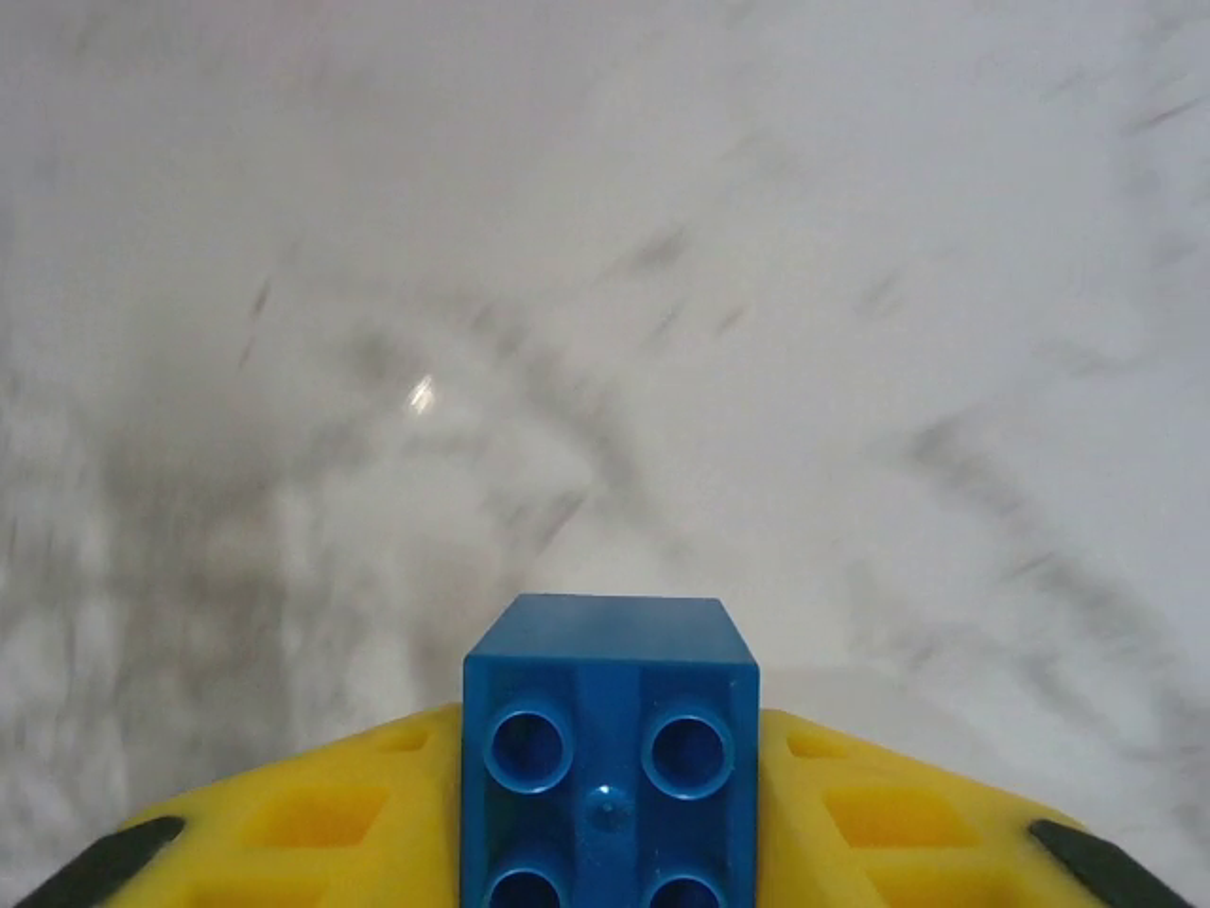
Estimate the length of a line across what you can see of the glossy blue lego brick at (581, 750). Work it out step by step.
Actual size ~ 3.1 cm
Endpoints: (464, 750), (757, 750)
Size in the image = 757 - 464 = 293 px
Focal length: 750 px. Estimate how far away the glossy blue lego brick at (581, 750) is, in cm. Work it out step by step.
Distance from the camera = focal length * actual size / size in the image = 750 * 3.1 / 293 = 7.9 cm
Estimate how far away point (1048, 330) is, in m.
0.178
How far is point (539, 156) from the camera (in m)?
0.207
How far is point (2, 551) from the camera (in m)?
0.220
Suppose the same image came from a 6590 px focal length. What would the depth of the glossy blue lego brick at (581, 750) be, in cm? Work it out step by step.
Distance from the camera = focal length * actual size / size in the image = 6590 * 3.1 / 293 = 69.7 cm
